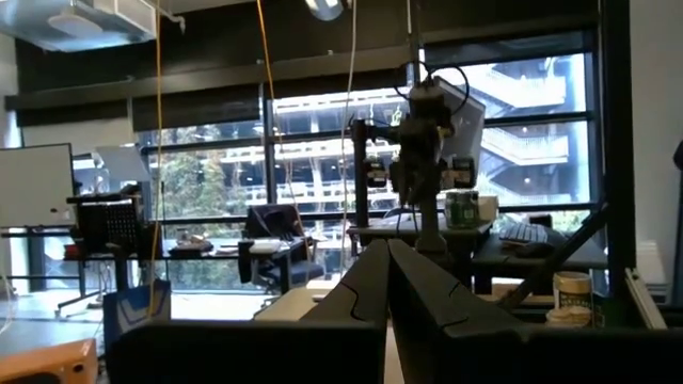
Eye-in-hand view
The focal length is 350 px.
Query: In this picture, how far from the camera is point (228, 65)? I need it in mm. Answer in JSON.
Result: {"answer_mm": 3335}
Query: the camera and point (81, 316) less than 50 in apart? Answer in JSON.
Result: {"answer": false}
